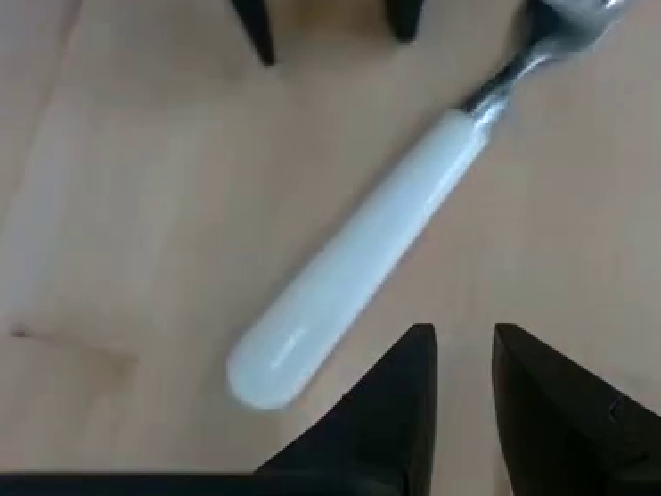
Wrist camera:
The picture puts the point at column 168, row 159 at a depth of 0.157 m.
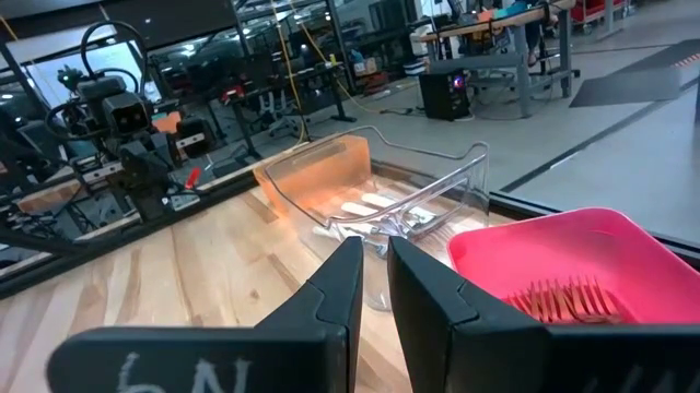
The picture puts the point at column 284, row 57 at a depth of 4.125 m.
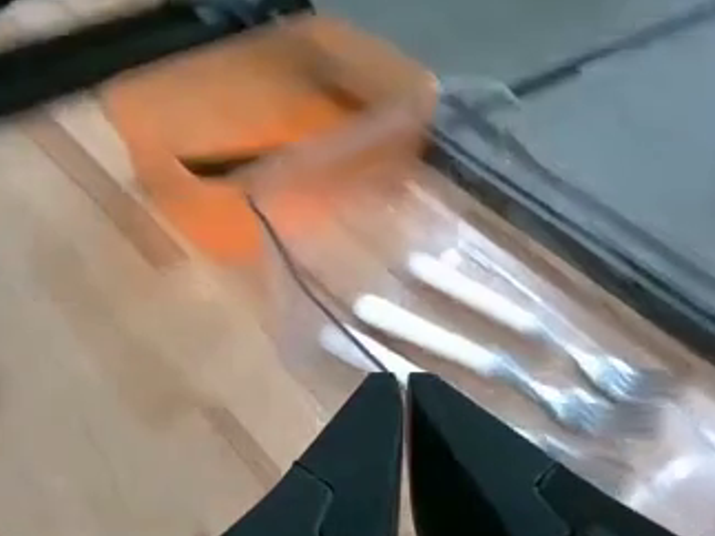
The picture puts the point at column 494, row 29 at a depth of 2.529 m.
